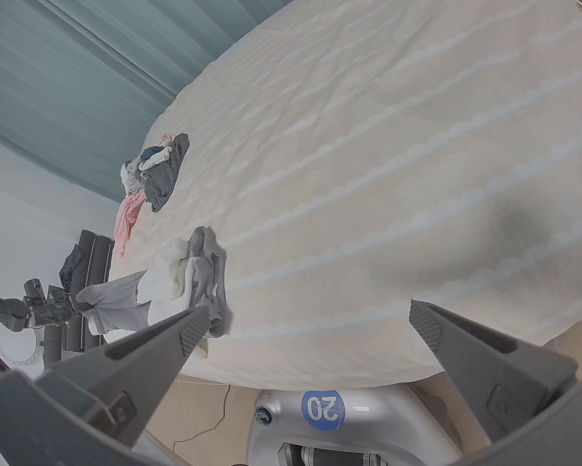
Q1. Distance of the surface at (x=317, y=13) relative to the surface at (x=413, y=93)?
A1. Somewhere around 59.2 centimeters.

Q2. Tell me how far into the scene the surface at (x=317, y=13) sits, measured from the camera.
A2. Estimated at 47.2 centimeters.

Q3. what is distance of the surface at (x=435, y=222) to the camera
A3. 19.0 centimeters or so.

